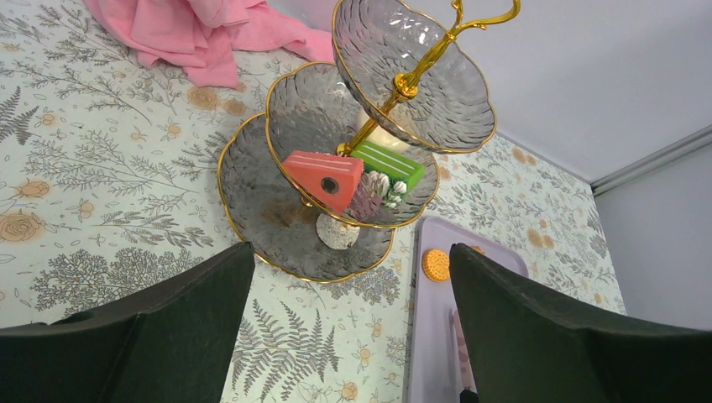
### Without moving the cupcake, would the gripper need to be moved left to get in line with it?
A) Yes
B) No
A

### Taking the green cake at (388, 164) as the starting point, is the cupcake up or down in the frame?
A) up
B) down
B

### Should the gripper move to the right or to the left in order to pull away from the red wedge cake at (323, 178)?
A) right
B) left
A

